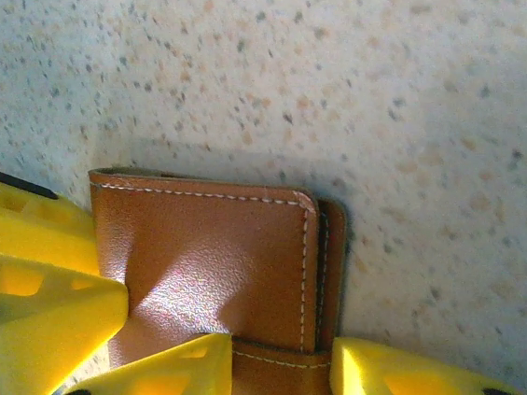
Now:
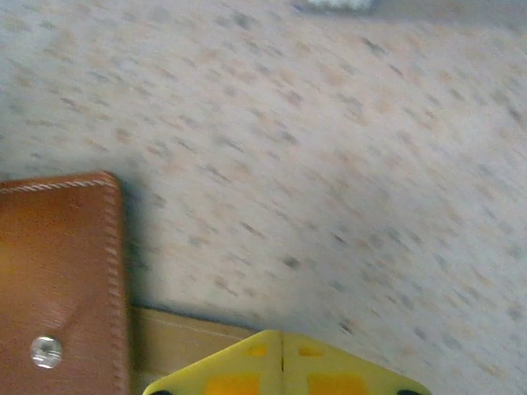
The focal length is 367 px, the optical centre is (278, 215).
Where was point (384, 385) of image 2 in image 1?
on the gripper
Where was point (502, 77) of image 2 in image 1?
out of view
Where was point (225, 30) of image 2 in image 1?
out of view
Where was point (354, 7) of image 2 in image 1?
out of view
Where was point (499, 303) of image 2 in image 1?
out of view
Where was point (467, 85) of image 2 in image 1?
out of view
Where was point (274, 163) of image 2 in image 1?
out of view
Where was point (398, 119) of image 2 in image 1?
out of view
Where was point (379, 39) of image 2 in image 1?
out of view
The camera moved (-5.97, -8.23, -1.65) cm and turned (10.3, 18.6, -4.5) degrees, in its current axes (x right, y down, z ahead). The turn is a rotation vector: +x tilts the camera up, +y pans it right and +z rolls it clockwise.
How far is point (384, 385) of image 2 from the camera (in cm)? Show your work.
Same point in image 1: it moves with the camera, so can't triangulate
Depth by eye ~ 6.5 cm
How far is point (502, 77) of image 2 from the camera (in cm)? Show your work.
Same point in image 1: out of view, so can't triangulate
Depth by eye ~ 9.8 cm
